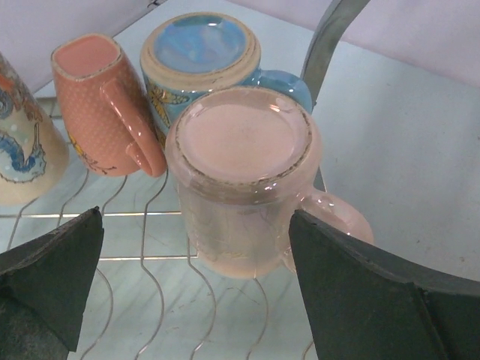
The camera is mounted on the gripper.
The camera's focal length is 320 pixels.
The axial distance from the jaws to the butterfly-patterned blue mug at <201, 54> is 11.9 cm.
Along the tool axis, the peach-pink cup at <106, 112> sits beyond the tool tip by 11.2 cm.
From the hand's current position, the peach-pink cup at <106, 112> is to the left.
